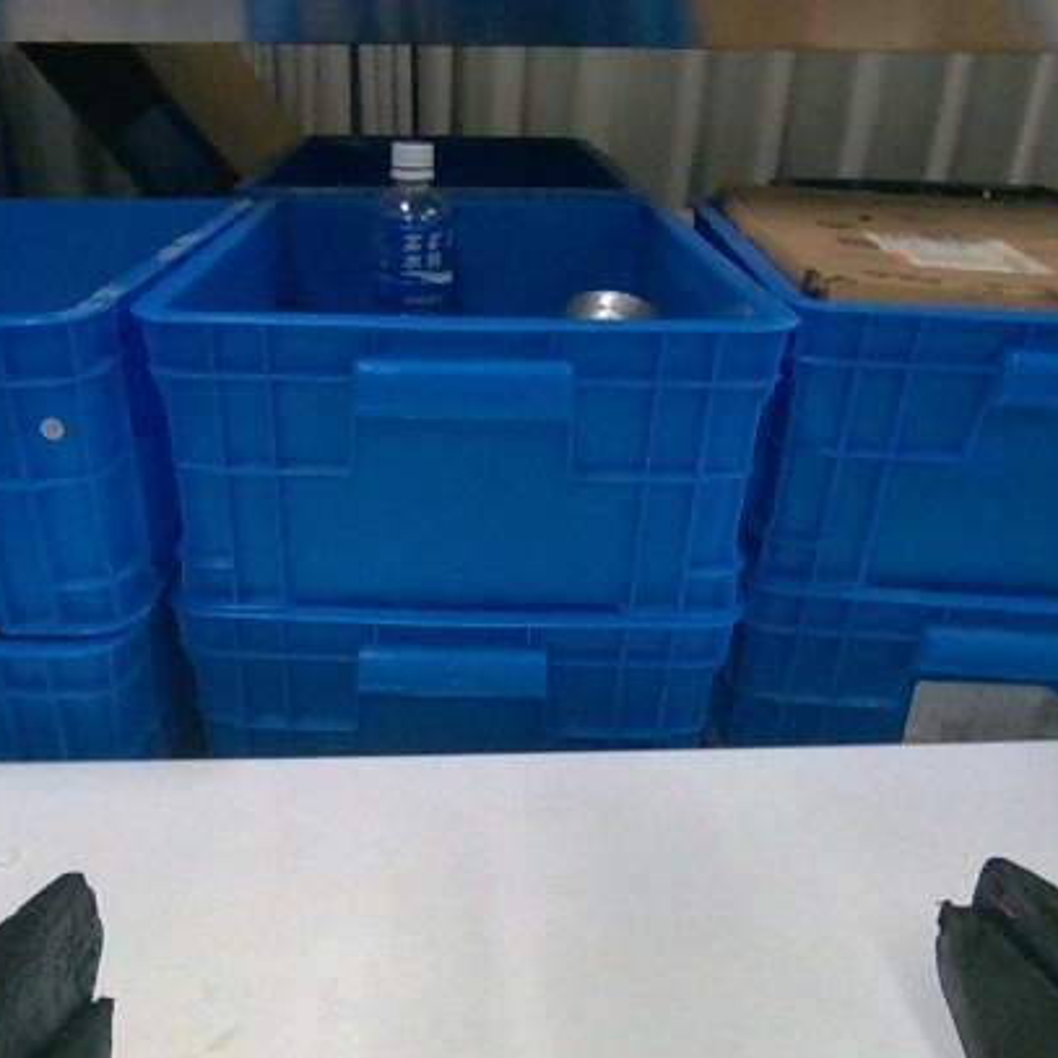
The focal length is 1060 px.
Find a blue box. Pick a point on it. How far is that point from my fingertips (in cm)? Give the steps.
Where the fingertips would meet: pixel (535, 889), depth ≈ 10.0 cm
Blue box: pixel (492, 456), depth ≈ 51.6 cm
Forward = object depth - fingertip depth = 51.6 - 10.0 = 41.6 cm
Right of the fingertips ≈ 1.5 cm
Down from the fingertips ≈ -11.8 cm
Total distance = √(forward² + right² + down²) = √(41.6² + 1.5² + (-11.8)²) = 43.3 cm
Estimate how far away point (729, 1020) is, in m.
0.40
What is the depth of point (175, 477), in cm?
57.4
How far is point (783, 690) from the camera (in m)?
0.63
